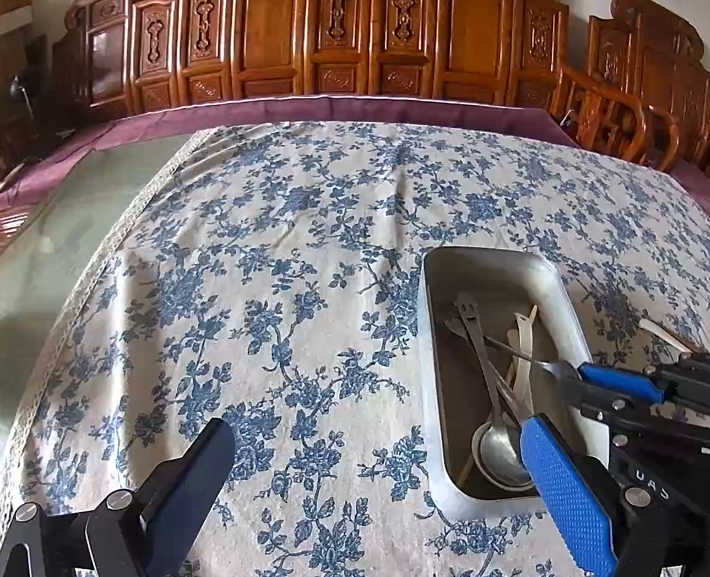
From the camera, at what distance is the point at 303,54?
3.678 ft

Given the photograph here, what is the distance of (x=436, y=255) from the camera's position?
313 millimetres

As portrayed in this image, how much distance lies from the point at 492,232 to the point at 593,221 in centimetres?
18.5

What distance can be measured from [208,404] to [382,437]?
0.443 ft

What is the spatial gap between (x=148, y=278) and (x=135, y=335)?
0.281ft

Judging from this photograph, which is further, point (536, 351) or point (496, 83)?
point (496, 83)

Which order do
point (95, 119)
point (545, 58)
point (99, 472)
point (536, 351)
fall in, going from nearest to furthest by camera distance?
point (99, 472) < point (536, 351) < point (545, 58) < point (95, 119)

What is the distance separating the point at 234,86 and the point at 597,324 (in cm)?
134.8

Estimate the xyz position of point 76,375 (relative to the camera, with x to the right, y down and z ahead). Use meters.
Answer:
(-0.264, 0.075, 0.277)

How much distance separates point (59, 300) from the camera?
1.137ft

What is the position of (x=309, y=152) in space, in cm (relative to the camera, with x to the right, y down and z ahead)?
(-7.3, -21.6, 56.9)

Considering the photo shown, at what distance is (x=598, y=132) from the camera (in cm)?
87.1

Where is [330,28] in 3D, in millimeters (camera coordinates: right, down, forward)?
(-97, -897, 1074)

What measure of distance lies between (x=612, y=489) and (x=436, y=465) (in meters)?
0.15

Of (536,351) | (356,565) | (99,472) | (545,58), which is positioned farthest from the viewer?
(545,58)

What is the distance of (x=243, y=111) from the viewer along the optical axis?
1068 mm

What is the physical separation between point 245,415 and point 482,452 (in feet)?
0.56

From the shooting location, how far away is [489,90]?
3.769 ft

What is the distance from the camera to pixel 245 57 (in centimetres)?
113.3

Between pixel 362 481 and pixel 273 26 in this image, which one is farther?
pixel 273 26

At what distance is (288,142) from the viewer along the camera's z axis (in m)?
0.60

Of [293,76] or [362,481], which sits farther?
[293,76]

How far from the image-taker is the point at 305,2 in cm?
102.2
